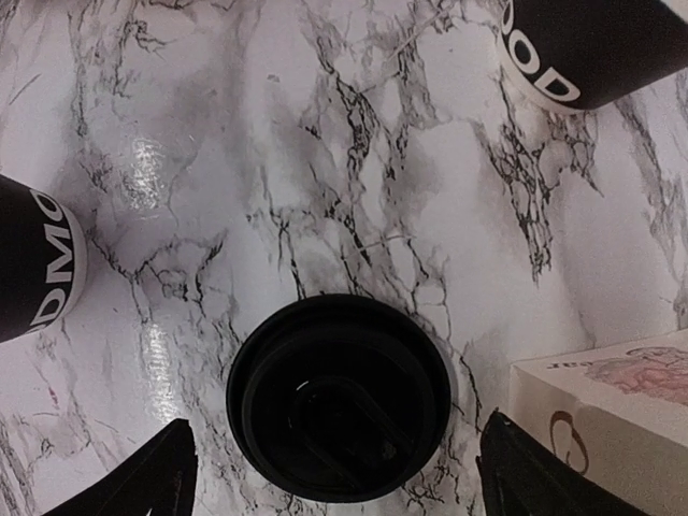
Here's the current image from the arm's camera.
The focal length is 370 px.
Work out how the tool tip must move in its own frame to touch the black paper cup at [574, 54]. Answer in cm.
Right by 8.5 centimeters; up by 10.9 centimeters; forward by 6.0 centimeters
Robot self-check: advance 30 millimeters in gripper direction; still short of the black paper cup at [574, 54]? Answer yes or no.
Yes
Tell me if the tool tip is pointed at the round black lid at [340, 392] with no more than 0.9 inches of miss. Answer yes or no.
Yes
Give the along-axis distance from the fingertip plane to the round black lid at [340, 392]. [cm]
Roughly 3.0 centimeters
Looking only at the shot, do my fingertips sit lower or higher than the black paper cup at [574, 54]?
Lower
